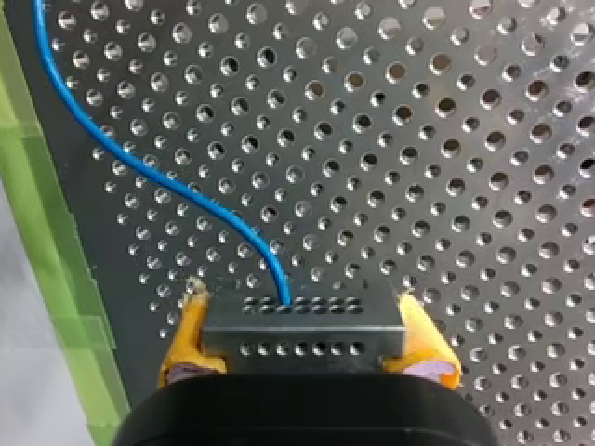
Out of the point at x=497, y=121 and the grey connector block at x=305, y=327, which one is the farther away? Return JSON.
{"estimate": "point at x=497, y=121"}

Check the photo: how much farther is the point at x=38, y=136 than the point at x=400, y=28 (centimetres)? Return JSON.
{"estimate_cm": 6.3}

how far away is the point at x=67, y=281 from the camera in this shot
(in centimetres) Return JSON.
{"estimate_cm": 36.1}

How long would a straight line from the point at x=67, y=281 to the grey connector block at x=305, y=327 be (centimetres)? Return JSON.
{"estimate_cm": 29.2}

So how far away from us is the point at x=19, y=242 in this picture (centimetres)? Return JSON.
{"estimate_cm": 36.0}

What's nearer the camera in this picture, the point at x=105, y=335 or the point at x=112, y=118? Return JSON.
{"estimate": "point at x=112, y=118"}

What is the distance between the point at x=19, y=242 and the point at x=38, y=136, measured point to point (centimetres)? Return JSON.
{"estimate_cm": 7.8}

